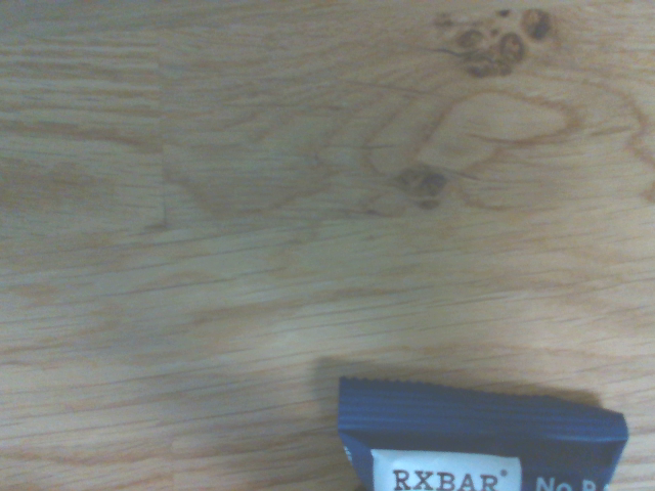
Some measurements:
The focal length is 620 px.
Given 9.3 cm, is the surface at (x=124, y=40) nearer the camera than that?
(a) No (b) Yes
a
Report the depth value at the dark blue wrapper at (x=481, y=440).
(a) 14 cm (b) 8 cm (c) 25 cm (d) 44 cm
a
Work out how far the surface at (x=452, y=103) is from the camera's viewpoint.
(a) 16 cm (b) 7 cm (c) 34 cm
a
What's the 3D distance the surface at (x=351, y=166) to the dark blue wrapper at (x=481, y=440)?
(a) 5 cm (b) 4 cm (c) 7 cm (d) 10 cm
c
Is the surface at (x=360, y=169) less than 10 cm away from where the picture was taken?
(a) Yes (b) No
b
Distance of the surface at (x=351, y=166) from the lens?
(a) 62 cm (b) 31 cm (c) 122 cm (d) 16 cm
d
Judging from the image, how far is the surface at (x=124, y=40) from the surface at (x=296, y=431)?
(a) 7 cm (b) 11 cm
b
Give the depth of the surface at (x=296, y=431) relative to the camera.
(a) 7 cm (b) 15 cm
b
